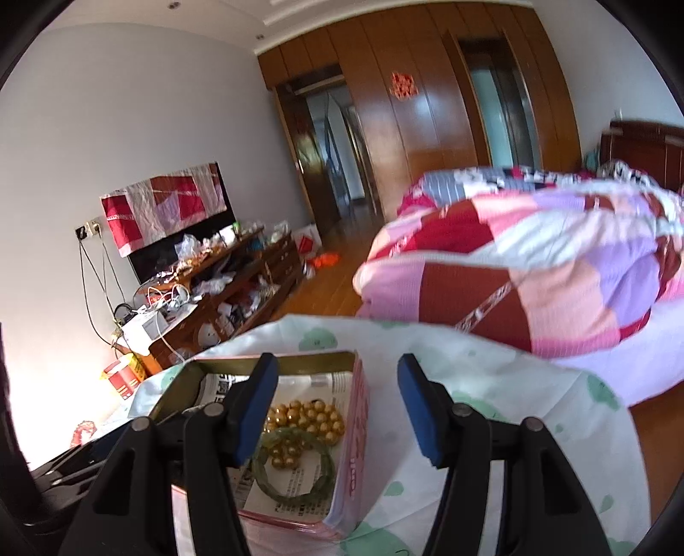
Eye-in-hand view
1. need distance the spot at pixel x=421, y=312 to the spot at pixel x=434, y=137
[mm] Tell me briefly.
Estimated: 2609 mm.
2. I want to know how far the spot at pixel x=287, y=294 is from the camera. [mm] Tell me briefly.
The spot at pixel x=287, y=294 sits about 1896 mm away.
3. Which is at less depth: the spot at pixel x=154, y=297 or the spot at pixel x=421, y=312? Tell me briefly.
The spot at pixel x=421, y=312 is closer.
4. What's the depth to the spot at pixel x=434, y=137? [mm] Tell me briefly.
2231 mm.
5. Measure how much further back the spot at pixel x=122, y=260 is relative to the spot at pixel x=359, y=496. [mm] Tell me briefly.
947 mm.
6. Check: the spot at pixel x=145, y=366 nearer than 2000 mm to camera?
yes
